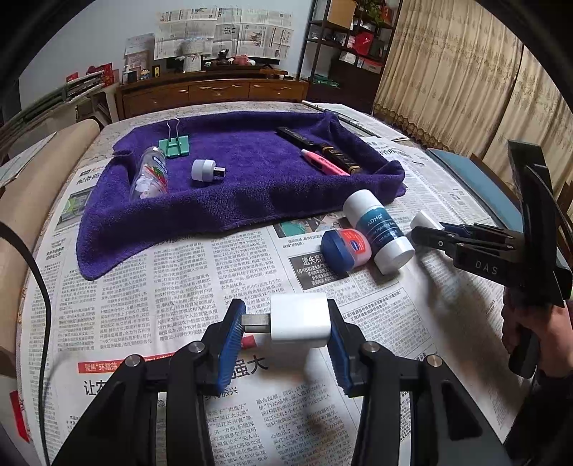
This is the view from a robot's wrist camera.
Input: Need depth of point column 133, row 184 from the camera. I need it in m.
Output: 0.159 meters.
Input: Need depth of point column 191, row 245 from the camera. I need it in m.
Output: 0.168 meters.
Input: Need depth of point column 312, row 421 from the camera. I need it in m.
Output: 0.100 meters.
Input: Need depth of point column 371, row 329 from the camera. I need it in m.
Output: 0.144 meters.
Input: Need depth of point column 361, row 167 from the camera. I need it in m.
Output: 0.289 meters.
